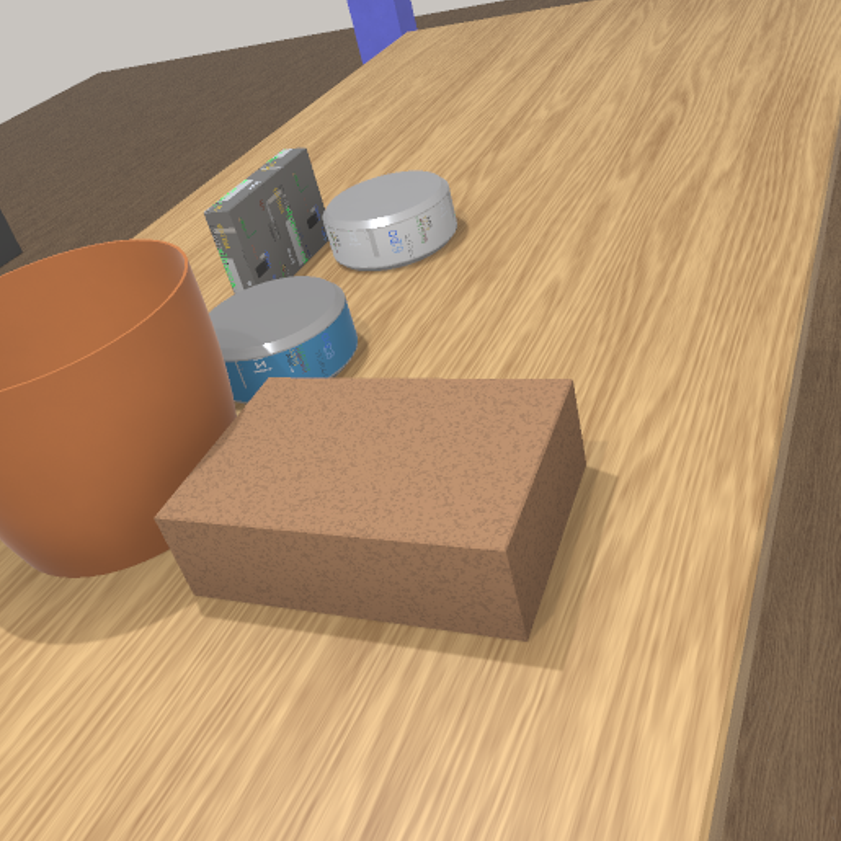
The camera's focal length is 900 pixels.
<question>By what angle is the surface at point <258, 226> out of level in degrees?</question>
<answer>Approx. 90°</answer>
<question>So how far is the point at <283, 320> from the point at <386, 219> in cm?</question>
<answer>Approx. 12 cm</answer>
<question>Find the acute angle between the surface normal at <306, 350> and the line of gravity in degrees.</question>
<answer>Approx. 89°</answer>
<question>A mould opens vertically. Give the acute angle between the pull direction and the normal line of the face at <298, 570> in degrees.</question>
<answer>Approx. 90°</answer>
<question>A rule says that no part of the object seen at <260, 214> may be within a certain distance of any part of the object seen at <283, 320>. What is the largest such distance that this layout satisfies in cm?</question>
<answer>Approx. 4 cm</answer>
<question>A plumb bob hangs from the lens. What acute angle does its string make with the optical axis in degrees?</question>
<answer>Approx. 56°</answer>
